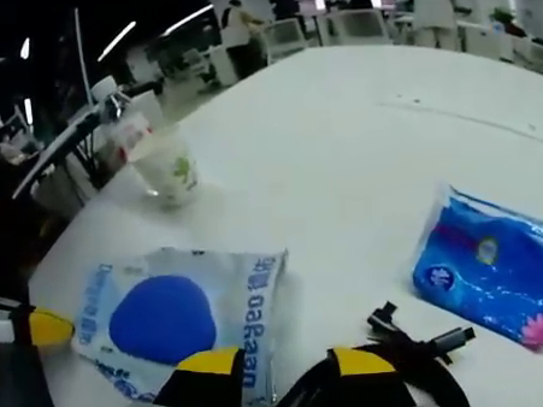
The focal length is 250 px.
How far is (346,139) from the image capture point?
29.5 centimetres

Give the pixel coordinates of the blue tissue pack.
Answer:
[502,265]

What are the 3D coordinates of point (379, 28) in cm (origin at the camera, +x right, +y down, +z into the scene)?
(89.8, -153.2, 166.7)

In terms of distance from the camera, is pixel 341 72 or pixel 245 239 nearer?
pixel 245 239

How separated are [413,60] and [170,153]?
2.054 feet

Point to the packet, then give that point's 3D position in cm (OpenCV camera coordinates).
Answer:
[183,313], at (-6.6, 8.1, 17.0)

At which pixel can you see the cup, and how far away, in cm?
[169, 169], 25.5 cm

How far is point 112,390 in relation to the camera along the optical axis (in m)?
0.14

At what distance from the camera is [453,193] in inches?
7.35

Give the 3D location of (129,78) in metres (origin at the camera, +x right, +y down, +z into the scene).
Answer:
(-2.610, -2.366, 3.792)

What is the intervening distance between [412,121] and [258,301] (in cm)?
29.6

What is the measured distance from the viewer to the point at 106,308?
0.615 feet

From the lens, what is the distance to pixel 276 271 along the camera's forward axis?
165 millimetres

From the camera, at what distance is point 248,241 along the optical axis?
0.22 metres

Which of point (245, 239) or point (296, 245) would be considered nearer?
point (296, 245)

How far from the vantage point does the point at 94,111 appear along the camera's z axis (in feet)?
1.32

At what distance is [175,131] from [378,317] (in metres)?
0.26

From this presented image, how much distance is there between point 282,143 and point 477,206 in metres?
0.24

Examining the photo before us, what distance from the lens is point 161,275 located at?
0.20 m

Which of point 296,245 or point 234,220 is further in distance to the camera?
point 234,220
